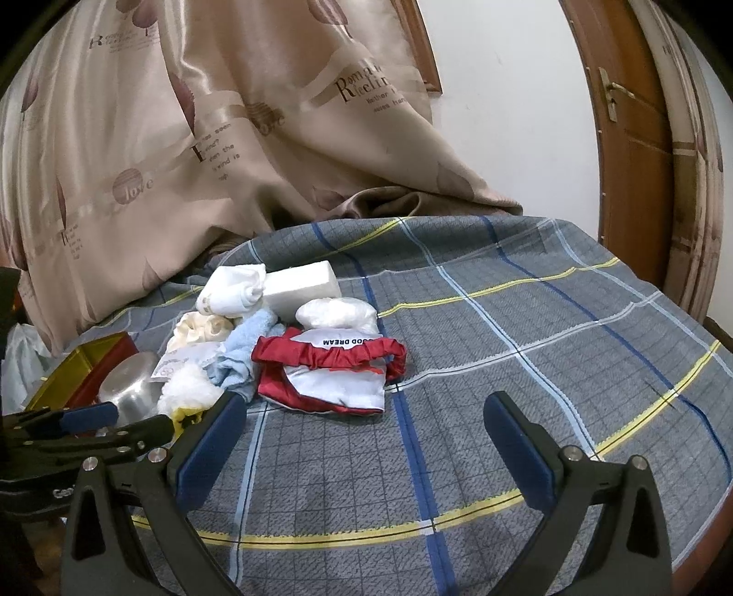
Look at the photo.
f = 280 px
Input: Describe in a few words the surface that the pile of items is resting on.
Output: A grey plaid cloth
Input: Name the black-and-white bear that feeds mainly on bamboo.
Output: Giant panda
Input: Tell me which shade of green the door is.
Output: The door isn't green; it is brown.
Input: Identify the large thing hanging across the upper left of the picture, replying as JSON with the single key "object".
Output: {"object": "curtain"}
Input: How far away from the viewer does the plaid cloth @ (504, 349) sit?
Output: 8.5 inches
